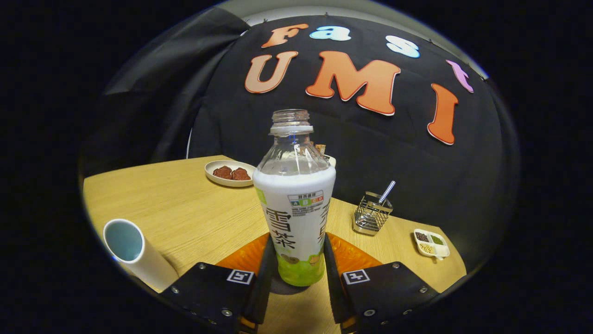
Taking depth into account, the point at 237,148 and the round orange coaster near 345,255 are 27.5in apart.
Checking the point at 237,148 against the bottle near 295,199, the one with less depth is the bottle near 295,199.
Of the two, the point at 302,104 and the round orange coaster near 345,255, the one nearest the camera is the round orange coaster near 345,255.
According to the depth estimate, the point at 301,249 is 4.0in from the camera.
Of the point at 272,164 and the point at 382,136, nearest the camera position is the point at 272,164.
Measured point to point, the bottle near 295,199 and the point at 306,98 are 20.7in apart.
